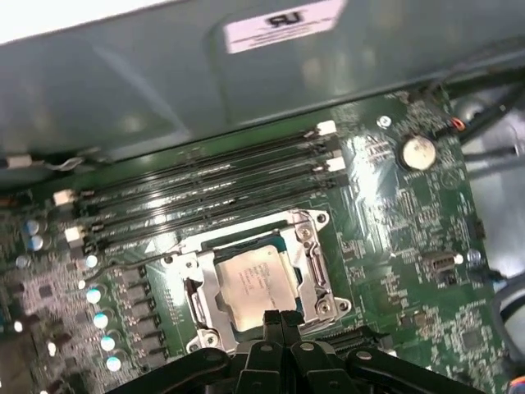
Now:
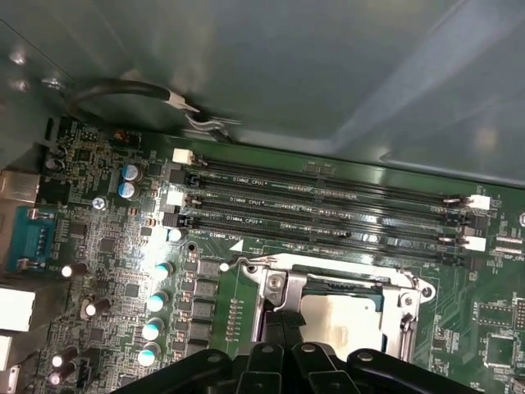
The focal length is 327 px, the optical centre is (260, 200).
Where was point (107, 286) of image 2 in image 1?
[62, 323]
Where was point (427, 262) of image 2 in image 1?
[313, 193]
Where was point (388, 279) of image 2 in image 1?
[284, 221]
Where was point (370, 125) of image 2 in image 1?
[176, 116]
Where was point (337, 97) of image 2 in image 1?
[125, 111]
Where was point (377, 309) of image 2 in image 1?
[281, 250]
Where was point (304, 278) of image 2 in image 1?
[211, 252]
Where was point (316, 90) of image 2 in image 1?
[103, 115]
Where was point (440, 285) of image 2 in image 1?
[332, 207]
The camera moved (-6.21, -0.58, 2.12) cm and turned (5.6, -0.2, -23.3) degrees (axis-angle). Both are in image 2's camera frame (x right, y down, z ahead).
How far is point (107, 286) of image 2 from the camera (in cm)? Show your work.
Same point in image 1: (62, 323)
Lens distortion: small
With the camera's turn undone = (62, 323) rotated by (-5.6, 0.2, 23.3) degrees = (18, 267)
Shift in x = 18 - 107 = -89 px
Pixels from centre = 18 - 260 = -242 px
Depth = (focal length * move right - pixels from centre * move ahead) / shift = (327 * (-6.21) - (-242) * 2.12) / (-89) = (-2030.67 - (-513.04)) / (-89) = -1517.63 / (-89) = 17.1 cm
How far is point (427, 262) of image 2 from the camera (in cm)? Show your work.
Same point in image 1: (313, 193)
Lens distortion: small
With the camera's turn undone = (313, 193) rotated by (-5.6, 0.2, 23.3) degrees = (306, 246)
Shift in x = 306 - 427 = -121 px
Pixels from centre = 306 - 260 = 46 px
Depth = (focal length * move right - pixels from centre * move ahead) / shift = (327 * (-6.21) - 46 * 2.12) / (-121) = (-2030.67 - 97.52) / (-121) = -2128.19 / (-121) = 17.6 cm
